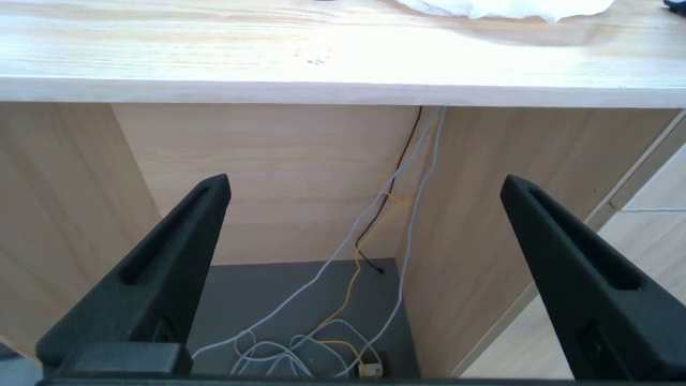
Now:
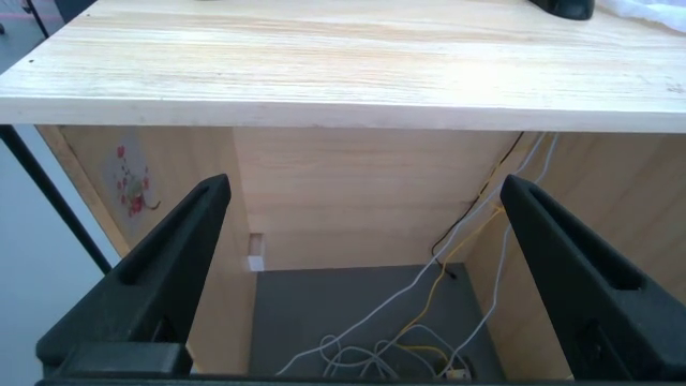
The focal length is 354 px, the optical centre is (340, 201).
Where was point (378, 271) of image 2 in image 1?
[304, 266]
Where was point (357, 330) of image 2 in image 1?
[274, 324]
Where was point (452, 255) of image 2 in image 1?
[379, 250]
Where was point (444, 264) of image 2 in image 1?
[372, 259]
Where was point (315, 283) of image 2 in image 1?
[239, 278]
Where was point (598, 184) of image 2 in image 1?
[467, 175]
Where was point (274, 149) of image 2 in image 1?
[163, 145]
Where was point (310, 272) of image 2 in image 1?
[235, 267]
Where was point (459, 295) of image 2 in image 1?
[383, 290]
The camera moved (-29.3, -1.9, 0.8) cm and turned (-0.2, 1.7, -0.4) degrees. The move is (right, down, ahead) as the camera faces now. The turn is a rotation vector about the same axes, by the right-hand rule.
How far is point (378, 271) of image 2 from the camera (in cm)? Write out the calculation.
In image 1: (304, 266)
Lens distortion: small
Corrected for the turn = (304, 266) rotated by (0.2, -1.7, 0.4) degrees = (293, 265)
Shift in x = 293 - 378 = -85 px
Pixels from centre = 293 - 340 = -47 px
Depth = (focal length * move right - pixels from centre * move ahead) / shift = (354 * (-29.3) - (-47) * 0.8) / (-85) = (-10372.2 - (-37.6)) / (-85) = -10334.6 / (-85) = 121.6 cm
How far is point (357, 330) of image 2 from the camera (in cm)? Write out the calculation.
In image 1: (274, 324)
Lens distortion: small
Corrected for the turn = (274, 324) rotated by (0.2, -1.7, 0.4) degrees = (262, 323)
Shift in x = 262 - 357 = -95 px
Pixels from centre = 262 - 340 = -78 px
Depth = (focal length * move right - pixels from centre * move ahead) / shift = (354 * (-29.3) - (-78) * 0.8) / (-95) = (-10372.2 - (-62.4)) / (-95) = -10309.8 / (-95) = 108.5 cm
